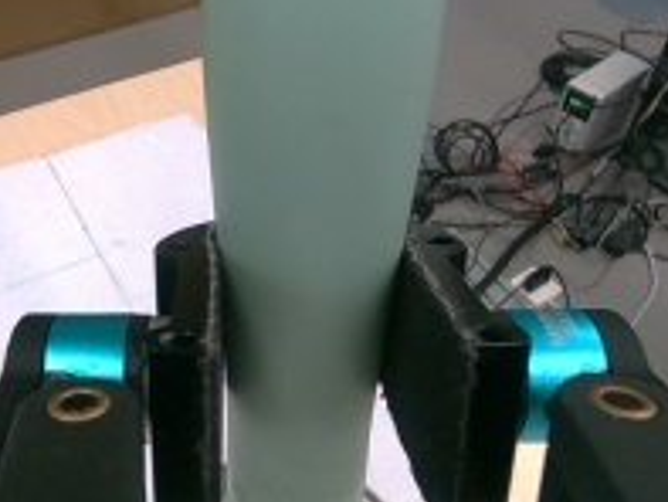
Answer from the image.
Estimate the distance from the camera to the whisk handle at [327, 157]. Report lengths in centimetres. Reply in plain English.
=> It's roughly 8.2 cm from the lens.
Not the pixel distance, the real one: how far is the spot at pixel [1, 313] from the whisk handle at [327, 157]? Report lengths in centimetres. Reply in plain English.
=> 45.5 cm
Estimate the distance from the camera to the spot at pixel [537, 100]. Report lengths in centimetres. Reply in plain English.
=> Somewhere near 191.9 cm.
Is the gap between the camera and the spot at pixel [1, 313] smaller than 60 cm? Yes or no?
=> yes
What's the distance to the spot at pixel [337, 330] from the camera position? Report lengths in centimetres. Reply in plain English.
=> Close to 9.5 cm.
